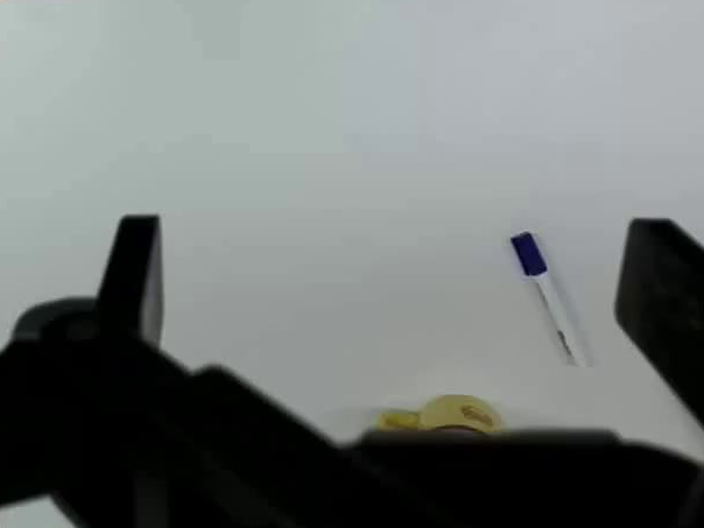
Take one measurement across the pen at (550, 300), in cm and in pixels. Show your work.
Real span: about 13.2 cm
Opposite edges: (519, 235), (581, 365)
Span in pixels = sqrt((581 - 519)^2 + (365 - 235)^2) = 144 px
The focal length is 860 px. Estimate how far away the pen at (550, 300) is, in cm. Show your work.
Depth = focal length * real span / span in pixels = 860 * 13.2 / 144 = 78.8 cm
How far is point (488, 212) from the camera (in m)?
0.79
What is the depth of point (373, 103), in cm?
80.7
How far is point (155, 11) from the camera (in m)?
0.85
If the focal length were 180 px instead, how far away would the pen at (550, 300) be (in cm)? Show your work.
Depth = focal length * real span / span in pixels = 180 * 13.2 / 144 = 16.5 cm
